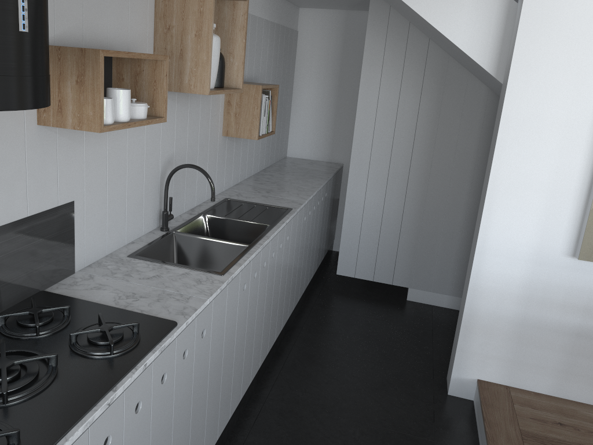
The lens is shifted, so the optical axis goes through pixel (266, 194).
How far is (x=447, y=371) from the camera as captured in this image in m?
3.17

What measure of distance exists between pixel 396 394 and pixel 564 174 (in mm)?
1481

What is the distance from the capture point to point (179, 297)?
6.23ft

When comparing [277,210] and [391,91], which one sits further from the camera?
[391,91]

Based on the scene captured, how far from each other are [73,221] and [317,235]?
94.9 inches

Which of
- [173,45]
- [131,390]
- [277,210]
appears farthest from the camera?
[277,210]

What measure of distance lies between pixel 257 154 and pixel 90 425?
9.99 feet

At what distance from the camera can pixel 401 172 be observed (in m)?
3.94

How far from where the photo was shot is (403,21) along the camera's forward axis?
3.71m

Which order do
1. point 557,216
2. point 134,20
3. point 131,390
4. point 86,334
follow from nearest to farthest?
1. point 131,390
2. point 86,334
3. point 134,20
4. point 557,216

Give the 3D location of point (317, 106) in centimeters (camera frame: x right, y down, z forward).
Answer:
(48, -84, 490)

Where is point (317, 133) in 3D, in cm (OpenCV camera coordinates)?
(48, -59, 495)

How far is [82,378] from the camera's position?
1374mm

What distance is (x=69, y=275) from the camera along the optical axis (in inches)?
78.9

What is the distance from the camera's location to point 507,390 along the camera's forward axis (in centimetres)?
279

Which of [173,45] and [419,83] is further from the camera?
[419,83]

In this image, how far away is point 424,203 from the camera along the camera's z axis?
3938 millimetres

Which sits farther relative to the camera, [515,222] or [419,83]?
[419,83]

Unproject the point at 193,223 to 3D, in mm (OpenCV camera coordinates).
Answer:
(-406, 156, 2815)

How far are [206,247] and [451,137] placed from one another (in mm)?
2183

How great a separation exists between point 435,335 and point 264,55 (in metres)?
2.41

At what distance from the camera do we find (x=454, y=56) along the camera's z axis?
3.46 metres

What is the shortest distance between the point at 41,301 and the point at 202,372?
648 mm
